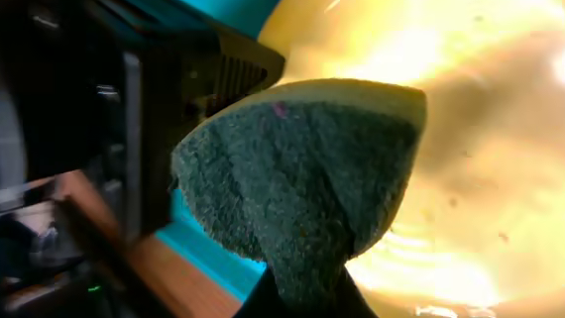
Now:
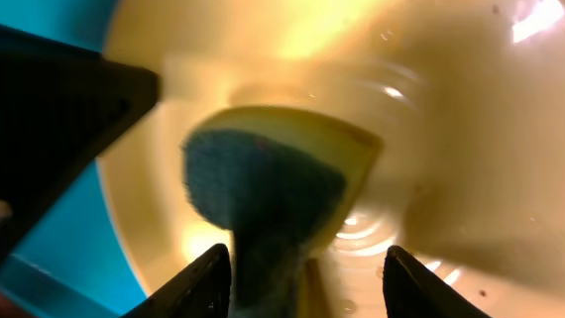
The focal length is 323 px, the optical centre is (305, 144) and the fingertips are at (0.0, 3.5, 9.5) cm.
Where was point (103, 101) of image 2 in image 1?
[255, 67]
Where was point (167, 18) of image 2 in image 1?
[298, 20]
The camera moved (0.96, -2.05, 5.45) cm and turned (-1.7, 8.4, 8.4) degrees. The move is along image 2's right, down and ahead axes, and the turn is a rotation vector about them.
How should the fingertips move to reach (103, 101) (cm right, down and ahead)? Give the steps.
Same point in image 1: (255, 67)
Lens distortion: small
Corrected for the turn = (255, 67) rotated by (1.7, -8.4, -8.4) degrees = (192, 66)
Shift in x = 192 − 103 = 89 px
Pixels from centre = 192 − 305 = -113 px
Depth = (focal length × move right − pixels from centre × move ahead) / shift = (323 × 0.96 − (-113) × 5.45) / 89 = (310.08 − (-615.85)) / 89 = 925.93 / 89 = 10.4 cm
Right of the camera = (x − centre x) × depth / focal length = (103 − 305) × 10.4 / 323 = -6.5 cm
Down from the camera = (y − centre y) × depth / focal length = (101 − 144) × 10.4 / 323 = -1.4 cm
Offset = (right, down, depth) − fingertips = (-6.5, -1.4, 10.4) − (0.0, 3.5, 9.5) = (-6.5, -4.9, 0.9) cm
Between the fingers? no
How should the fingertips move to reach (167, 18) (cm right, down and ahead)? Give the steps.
Same point in image 1: (298, 20)
Lens distortion: small
Corrected for the turn = (298, 20) rotated by (1.7, -8.4, -8.4) degrees = (230, 12)
Shift in x = 230 − 167 = 63 px
Pixels from centre = 230 − 305 = -75 px
Depth = (focal length × move right − pixels from centre × move ahead) / shift = (323 × 0.96 − (-75) × 5.45) / 63 = (310.08 − (-408.75)) / 63 = 718.83 / 63 = 11.4 cm
Right of the camera = (x − centre x) × depth / focal length = (167 − 305) × 11.4 / 323 = -4.9 cm
Down from the camera = (y − centre y) × depth / focal length = (18 − 144) × 11.4 / 323 = -4.4 cm
Offset = (right, down, depth) − fingertips = (-4.9, -4.4, 11.4) − (0.0, 3.5, 9.5) = (-4.9, -7.9, 1.9) cm
Between the fingers? no
